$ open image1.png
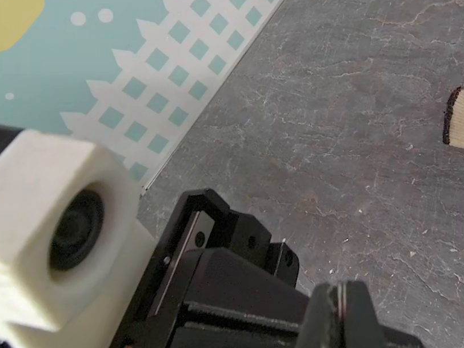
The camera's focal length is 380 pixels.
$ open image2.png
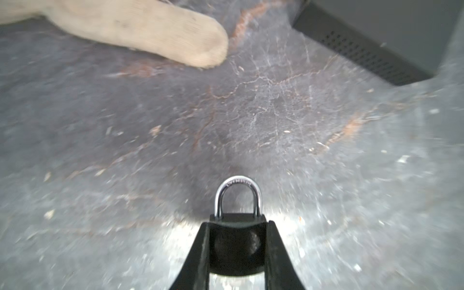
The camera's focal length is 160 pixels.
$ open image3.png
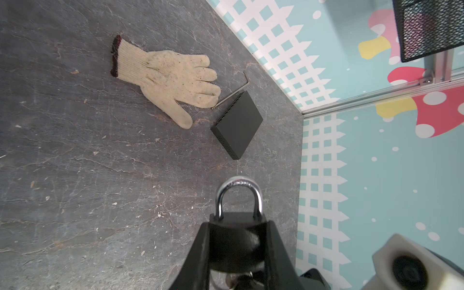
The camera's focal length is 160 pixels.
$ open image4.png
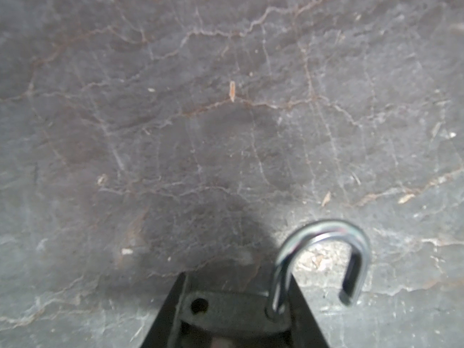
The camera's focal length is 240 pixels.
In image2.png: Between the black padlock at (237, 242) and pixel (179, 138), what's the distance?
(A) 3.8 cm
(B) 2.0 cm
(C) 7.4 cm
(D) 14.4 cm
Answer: (C) 7.4 cm
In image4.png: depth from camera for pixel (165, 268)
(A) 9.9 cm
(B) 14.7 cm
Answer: (A) 9.9 cm
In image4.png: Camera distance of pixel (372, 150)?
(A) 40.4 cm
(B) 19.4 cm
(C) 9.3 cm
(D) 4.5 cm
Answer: (C) 9.3 cm
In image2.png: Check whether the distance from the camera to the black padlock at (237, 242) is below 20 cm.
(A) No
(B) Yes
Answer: (B) Yes
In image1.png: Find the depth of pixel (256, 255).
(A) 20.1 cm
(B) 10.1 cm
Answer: (A) 20.1 cm
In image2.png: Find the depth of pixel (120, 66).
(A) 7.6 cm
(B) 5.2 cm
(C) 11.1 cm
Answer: (C) 11.1 cm
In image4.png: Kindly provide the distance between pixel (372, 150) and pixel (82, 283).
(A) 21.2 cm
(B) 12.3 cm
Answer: (B) 12.3 cm
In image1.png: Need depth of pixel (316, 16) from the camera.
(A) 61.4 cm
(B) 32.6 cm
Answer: (A) 61.4 cm
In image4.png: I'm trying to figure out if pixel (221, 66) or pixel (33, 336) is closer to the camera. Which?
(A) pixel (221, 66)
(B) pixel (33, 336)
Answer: (A) pixel (221, 66)
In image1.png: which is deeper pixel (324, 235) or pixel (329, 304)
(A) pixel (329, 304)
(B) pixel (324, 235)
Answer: (B) pixel (324, 235)
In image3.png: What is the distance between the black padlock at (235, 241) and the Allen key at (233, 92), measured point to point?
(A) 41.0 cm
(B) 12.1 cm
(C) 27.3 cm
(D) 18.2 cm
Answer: (A) 41.0 cm
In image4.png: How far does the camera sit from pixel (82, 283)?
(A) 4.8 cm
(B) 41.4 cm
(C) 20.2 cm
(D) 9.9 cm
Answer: (D) 9.9 cm
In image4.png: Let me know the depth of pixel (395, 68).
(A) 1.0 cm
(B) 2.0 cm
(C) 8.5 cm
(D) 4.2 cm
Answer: (C) 8.5 cm
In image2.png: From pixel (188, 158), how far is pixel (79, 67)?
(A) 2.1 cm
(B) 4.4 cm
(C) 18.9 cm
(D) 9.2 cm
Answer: (D) 9.2 cm
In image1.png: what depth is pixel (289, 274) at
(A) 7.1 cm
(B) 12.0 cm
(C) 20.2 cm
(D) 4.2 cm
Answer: (C) 20.2 cm
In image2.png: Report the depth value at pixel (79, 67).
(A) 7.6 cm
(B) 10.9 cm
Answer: (B) 10.9 cm
